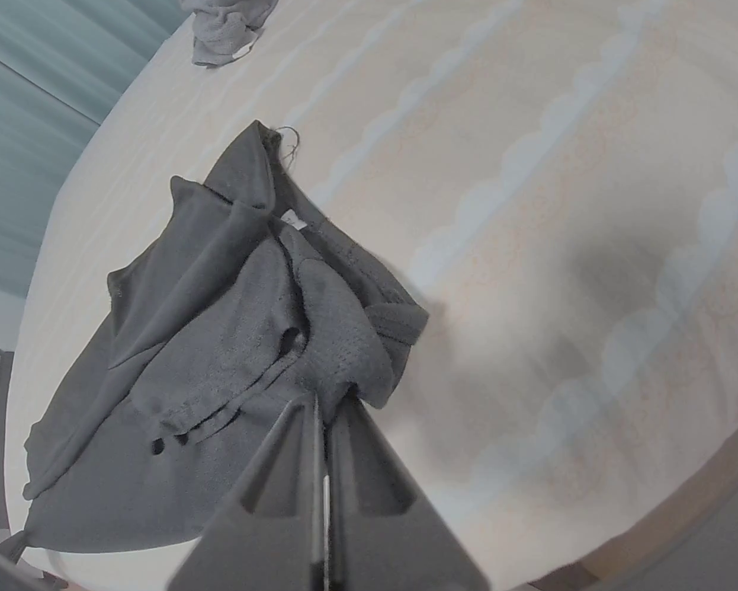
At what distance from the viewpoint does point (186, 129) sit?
0.285 metres

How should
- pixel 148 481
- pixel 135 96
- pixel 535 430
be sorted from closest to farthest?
pixel 535 430 < pixel 148 481 < pixel 135 96

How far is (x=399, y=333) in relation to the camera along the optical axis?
0.121 m

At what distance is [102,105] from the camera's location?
945 mm

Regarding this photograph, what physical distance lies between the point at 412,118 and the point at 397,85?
3.3 cm

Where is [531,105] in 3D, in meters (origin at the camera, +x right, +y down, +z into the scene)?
(0.080, -0.084, 0.120)

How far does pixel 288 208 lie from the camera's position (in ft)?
0.549

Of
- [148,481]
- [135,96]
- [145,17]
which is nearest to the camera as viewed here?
[148,481]

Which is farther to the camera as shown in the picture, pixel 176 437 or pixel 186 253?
pixel 186 253

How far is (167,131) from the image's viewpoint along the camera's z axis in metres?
0.318

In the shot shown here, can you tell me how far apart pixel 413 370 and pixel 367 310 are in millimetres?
29

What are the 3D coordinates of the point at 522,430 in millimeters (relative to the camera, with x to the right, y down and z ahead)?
(52, 46, 99)

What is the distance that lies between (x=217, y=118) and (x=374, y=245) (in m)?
0.247

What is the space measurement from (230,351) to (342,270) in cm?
7.4

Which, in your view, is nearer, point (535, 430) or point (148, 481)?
point (535, 430)

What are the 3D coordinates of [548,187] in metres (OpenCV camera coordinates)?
(0.073, -0.040, 0.111)

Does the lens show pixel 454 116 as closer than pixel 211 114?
Yes

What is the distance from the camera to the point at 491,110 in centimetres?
12.8

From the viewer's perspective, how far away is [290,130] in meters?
0.192

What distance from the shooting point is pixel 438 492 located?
0.105 m

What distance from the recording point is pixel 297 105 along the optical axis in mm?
197

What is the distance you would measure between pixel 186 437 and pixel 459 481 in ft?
0.490

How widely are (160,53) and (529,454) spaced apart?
1.240 meters
